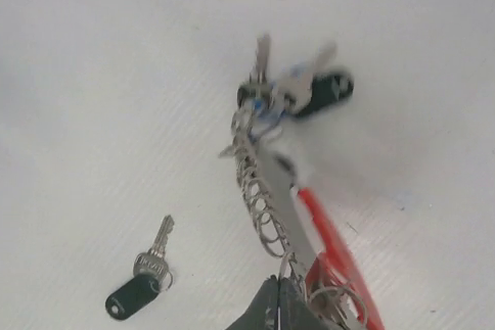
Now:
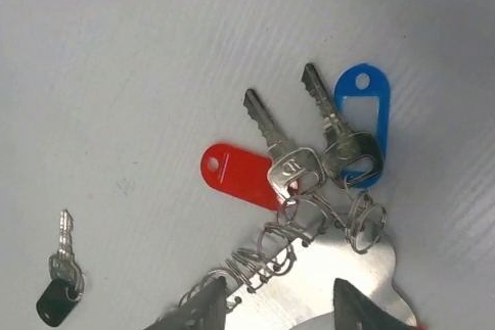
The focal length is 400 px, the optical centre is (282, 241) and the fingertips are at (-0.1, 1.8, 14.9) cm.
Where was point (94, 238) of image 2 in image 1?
[189, 240]
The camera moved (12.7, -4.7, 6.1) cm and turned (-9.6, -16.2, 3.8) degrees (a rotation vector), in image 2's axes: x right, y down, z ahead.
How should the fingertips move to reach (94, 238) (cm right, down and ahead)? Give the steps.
Match in image 1: (189, 240)
Lens distortion: small
With the camera's turn undone = (189, 240) rotated by (9.6, 16.2, -3.8) degrees = (301, 175)
Disparity in x = 301 - 94 = 207 px
Pixels from centre = 301 - 282 = 19 px
Depth = (focal length · move right - pixels from centre · move ahead) / disparity = (400 · 12.7 - 19 · 6.1) / 207 = (5080 - 115.9) / 207 = 4964.1 / 207 = 24.0 cm
Right of the camera = (x - centre x) · depth / focal length = (94 - 282) · 24.0 / 400 = -11.3 cm
Down from the camera = (y - centre y) · depth / focal length = (238 - 241) · 24.0 / 400 = -0.2 cm
From the fingertips = (right, down, depth) - fingertips = (-11.3, -0.2, 24.0) - (-0.1, 1.8, 14.9) = (-11.2, -2.0, 9.1) cm
Between the fingers? no
